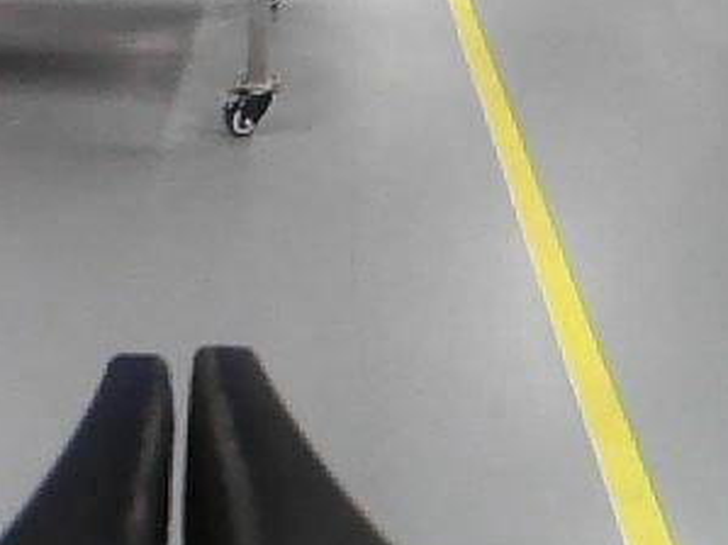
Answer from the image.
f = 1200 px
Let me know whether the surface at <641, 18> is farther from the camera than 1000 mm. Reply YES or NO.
YES
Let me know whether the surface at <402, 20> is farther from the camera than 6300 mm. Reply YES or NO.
NO
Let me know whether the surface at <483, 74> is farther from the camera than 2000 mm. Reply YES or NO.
YES
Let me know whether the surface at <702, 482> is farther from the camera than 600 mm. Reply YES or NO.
YES
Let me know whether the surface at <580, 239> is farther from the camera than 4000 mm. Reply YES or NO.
NO
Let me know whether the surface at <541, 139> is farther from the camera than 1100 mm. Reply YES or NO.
YES
